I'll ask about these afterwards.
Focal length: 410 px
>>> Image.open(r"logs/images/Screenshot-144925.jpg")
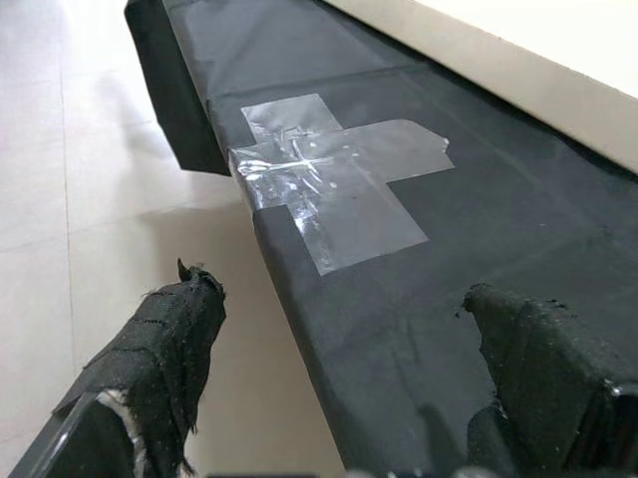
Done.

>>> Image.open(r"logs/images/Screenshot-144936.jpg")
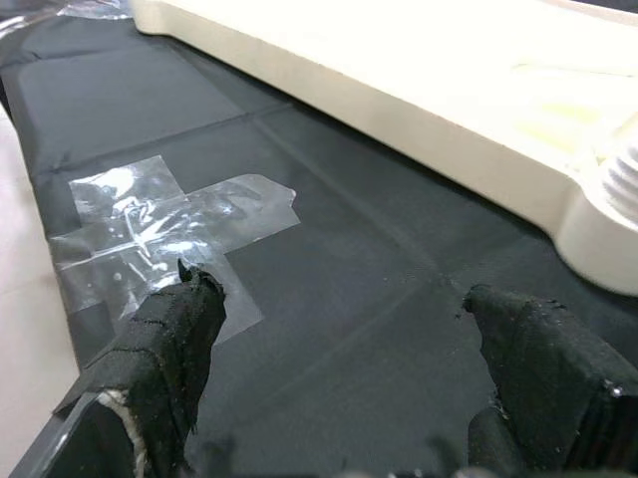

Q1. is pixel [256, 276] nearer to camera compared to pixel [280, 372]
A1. no

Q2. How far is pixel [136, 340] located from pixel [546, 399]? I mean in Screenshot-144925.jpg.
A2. The distance is about 7.4 cm.

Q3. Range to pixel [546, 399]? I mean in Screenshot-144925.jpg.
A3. 7.3 cm or so.

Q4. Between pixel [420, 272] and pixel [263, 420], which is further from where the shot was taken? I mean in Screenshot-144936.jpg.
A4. That would be pixel [420, 272].

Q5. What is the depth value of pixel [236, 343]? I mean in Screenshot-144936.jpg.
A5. It's roughly 16.6 cm from the lens.

